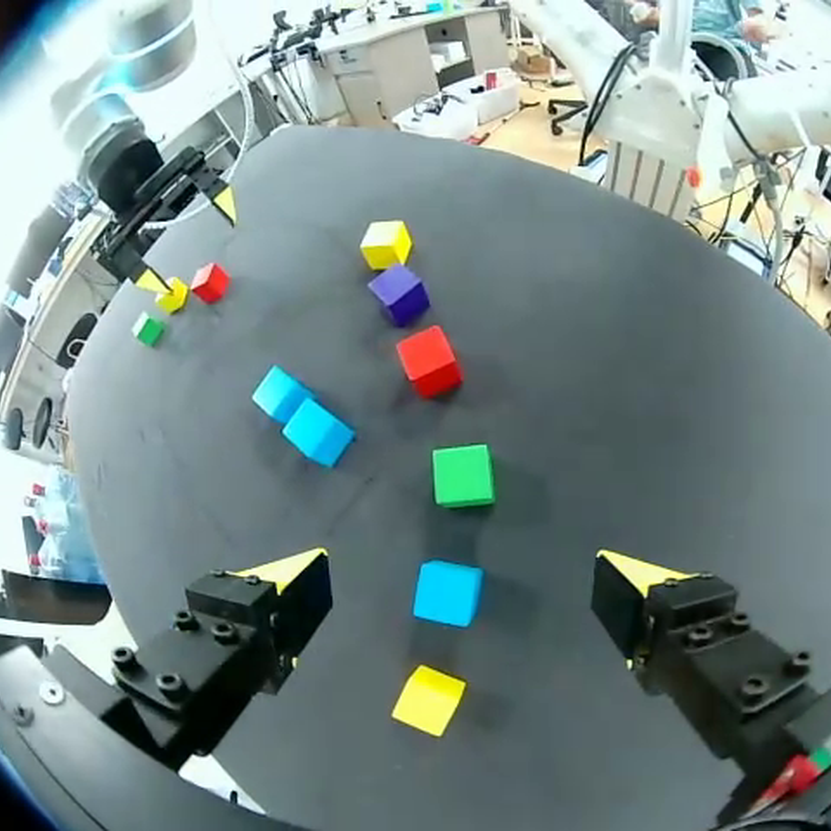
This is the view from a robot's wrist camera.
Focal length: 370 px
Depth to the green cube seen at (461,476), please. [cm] 19.5 centimetres
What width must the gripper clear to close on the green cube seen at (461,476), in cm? 3.2 centimetres
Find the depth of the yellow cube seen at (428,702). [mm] 155 millimetres
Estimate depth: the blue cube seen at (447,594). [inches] 6.9 inches
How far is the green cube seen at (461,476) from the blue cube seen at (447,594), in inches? 2.5 inches
